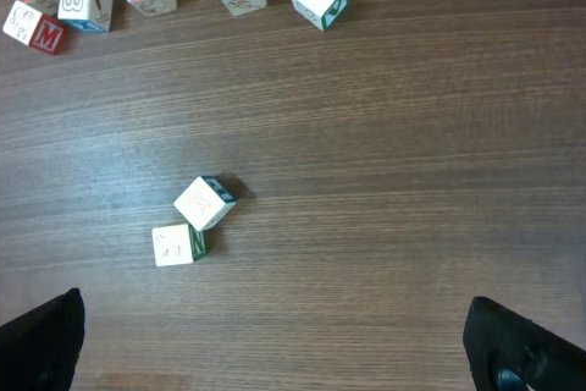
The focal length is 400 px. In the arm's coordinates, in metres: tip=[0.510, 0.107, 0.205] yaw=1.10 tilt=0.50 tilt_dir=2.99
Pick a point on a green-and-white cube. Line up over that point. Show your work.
Green-and-white cube: at (178, 242)
Spot straight below the gripper: (324, 228)
Gap right in the image ~ -0.106 m
Gap up in the image ~ -0.010 m
Image right, in the arm's axes = (cos(yaw), sin(yaw)) = (cos(1.10), sin(1.10)) = (0.454, 0.891)
Image up, in the arm's axes = (-sin(yaw), cos(yaw)) = (-0.891, 0.454)
Move = gap right * image right + gap up * image up = -0.106 * (0.454, 0.891) + (-0.010) * (-0.891, 0.454) = (-0.039, -0.099) m
Target = tip + move = (0.510, 0.107) + (-0.039, -0.099) = (0.471, 0.008) m
Distance to move = sqrt((-0.039)**2 + (-0.099)**2) = 0.106 m
Lined up before the move (within 0.02 m)? 0.106 >= 0.02, so no
